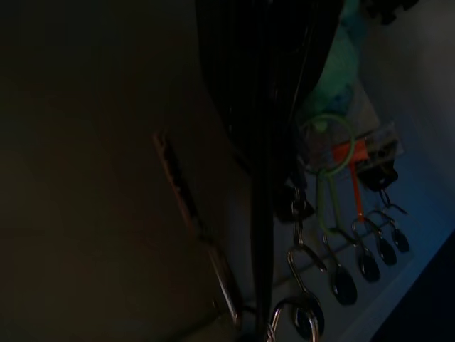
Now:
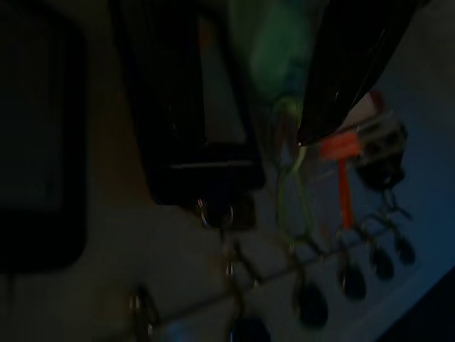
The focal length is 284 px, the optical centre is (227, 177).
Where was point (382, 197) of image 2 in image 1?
[379, 195]
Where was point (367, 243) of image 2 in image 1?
[373, 234]
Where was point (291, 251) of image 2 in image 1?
[324, 241]
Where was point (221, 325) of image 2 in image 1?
[287, 302]
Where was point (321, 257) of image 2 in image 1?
[345, 246]
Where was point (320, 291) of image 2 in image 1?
[348, 274]
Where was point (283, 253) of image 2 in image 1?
[319, 242]
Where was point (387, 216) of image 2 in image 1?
[385, 212]
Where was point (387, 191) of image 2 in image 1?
[382, 190]
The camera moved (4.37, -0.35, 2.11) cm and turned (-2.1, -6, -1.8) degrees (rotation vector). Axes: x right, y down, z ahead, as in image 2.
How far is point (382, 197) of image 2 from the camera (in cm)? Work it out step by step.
Same point in image 1: (379, 195)
Lens distortion: small
Without the rotation = (379, 195) rotated by (2.1, 6, 1.8) degrees = (419, 191)
Disparity in x = 419 - 382 = 37 px
Pixels from centre = 419 - 227 = 192 px
Depth = (focal length × move right - pixels from centre × move ahead) / disparity = (284 × 4.37 - 192 × 2.11) / 37 = (1241.08 - 405.12) / 37 = 835.96 / 37 = 22.6 cm
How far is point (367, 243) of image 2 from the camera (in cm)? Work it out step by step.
Same point in image 1: (373, 234)
Lens distortion: small
Without the rotation = (373, 234) rotated by (2.1, 6, 1.8) degrees = (410, 232)
Disparity in x = 410 - 367 = 43 px
Pixels from centre = 410 - 227 = 183 px
Depth = (focal length × move right - pixels from centre × move ahead) / disparity = (284 × 4.37 - 183 × 2.11) / 43 = (1241.08 - 386.13) / 43 = 854.95 / 43 = 19.9 cm
